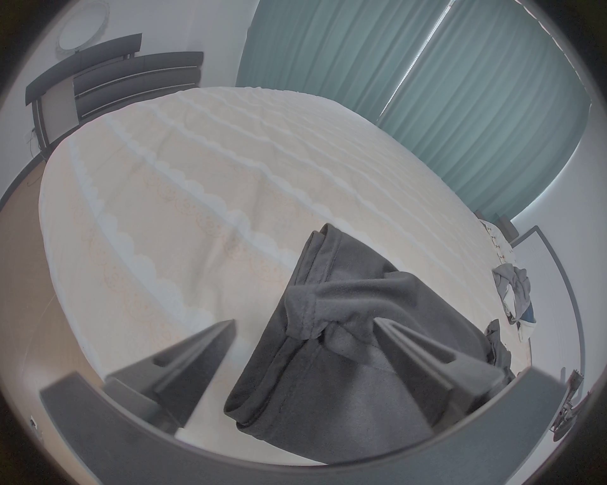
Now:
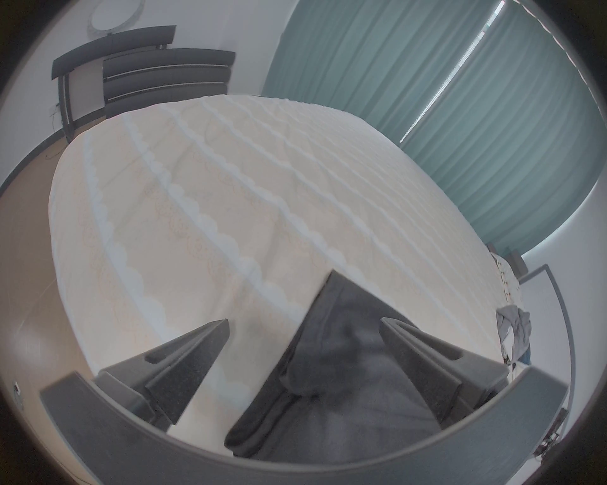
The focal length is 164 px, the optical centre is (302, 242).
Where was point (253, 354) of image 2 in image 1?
[249, 300]
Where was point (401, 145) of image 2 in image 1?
[378, 123]
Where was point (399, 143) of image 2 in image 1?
[376, 122]
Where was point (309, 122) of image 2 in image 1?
[284, 105]
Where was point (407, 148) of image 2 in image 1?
[385, 126]
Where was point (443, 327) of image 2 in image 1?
[440, 278]
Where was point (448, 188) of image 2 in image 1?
[429, 161]
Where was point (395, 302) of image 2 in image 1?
[388, 251]
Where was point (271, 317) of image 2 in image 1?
[264, 263]
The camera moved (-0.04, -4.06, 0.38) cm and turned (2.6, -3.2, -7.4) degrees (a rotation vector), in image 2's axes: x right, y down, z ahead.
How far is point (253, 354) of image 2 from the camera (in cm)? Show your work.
Match in image 1: (249, 300)
Lens distortion: too large to triangulate
Depth by eye ~ 10.1 cm
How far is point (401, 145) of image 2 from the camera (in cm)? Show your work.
Match in image 1: (378, 123)
Lens distortion: too large to triangulate
Depth by eye ~ 111.1 cm
